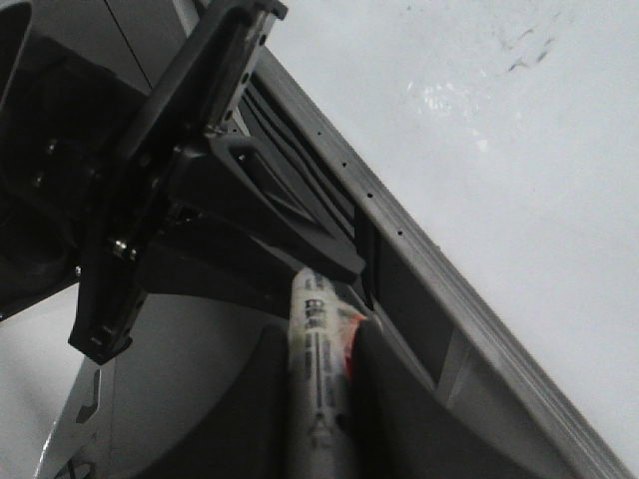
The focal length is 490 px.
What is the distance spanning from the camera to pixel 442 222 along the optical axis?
0.260m

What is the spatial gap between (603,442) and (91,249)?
0.217m

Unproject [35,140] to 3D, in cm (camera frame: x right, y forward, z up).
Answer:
(-9.4, 16.1, 2.9)

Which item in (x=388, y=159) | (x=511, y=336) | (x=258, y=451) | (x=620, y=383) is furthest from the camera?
(x=388, y=159)

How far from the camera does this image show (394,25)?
28.8 centimetres

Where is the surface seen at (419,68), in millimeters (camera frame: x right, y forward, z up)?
(54, 274, 90)

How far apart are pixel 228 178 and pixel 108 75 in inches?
2.17

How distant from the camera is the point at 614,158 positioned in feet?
0.679

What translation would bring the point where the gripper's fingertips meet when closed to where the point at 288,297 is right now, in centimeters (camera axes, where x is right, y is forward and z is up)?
(-1.3, 4.9, 0.8)

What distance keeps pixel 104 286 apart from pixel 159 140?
0.061 meters

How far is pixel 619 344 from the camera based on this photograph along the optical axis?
0.668 ft

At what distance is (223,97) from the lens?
173 mm

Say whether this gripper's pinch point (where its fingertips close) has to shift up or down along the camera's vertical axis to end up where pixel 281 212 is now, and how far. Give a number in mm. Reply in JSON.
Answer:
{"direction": "up", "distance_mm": 38}

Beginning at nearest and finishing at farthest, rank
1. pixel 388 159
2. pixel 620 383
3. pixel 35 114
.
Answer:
pixel 35 114 → pixel 620 383 → pixel 388 159

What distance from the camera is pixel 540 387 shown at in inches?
8.76

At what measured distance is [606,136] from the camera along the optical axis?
8.25 inches

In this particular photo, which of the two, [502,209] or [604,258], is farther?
[502,209]

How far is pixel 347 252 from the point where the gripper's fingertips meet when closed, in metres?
0.061

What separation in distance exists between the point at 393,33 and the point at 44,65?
193 mm

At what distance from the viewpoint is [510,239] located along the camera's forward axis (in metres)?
0.235

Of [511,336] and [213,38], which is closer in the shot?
[213,38]

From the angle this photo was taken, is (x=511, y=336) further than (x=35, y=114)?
Yes

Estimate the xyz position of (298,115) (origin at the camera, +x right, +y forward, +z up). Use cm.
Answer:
(-1.7, 33.6, 7.8)

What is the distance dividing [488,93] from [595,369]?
0.449ft

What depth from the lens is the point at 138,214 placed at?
170 mm

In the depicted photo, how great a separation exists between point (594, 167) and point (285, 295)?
0.479 feet

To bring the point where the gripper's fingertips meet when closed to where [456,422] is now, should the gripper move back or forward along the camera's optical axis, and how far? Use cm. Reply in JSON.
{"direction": "back", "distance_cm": 4.4}
